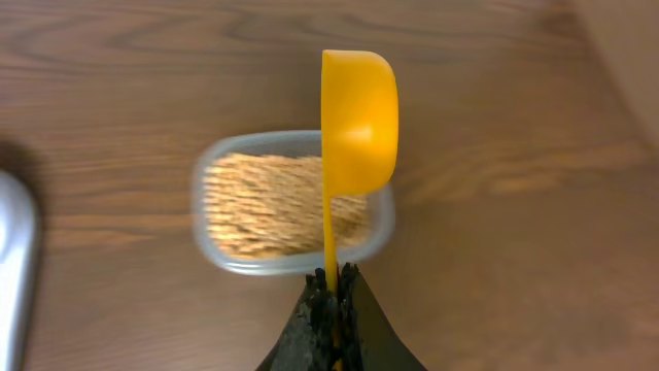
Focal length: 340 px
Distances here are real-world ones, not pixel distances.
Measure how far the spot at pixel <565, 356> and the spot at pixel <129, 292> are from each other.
0.431 metres
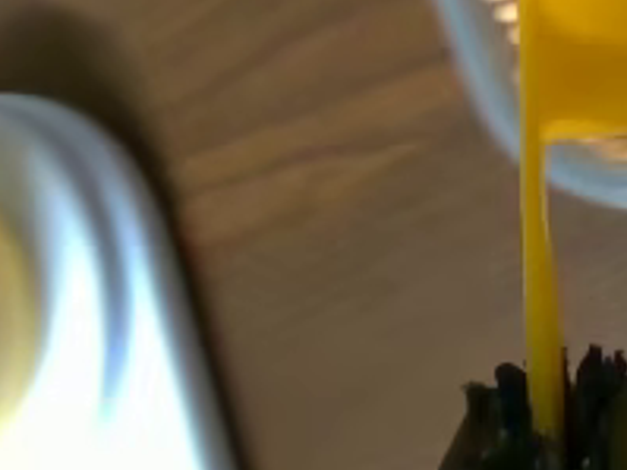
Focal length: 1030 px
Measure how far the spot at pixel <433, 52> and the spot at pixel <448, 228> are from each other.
0.055 metres
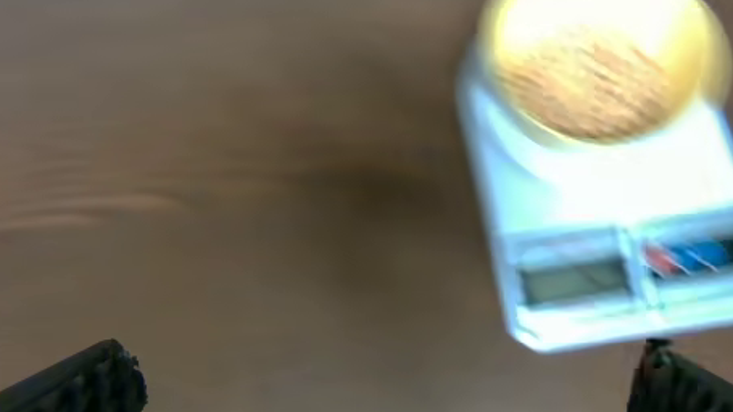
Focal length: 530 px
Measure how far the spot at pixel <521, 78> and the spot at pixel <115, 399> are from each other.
0.263 metres
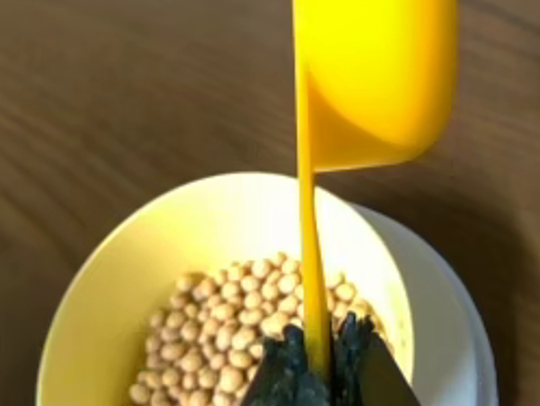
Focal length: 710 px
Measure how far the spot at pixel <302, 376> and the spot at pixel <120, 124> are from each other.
0.313 metres
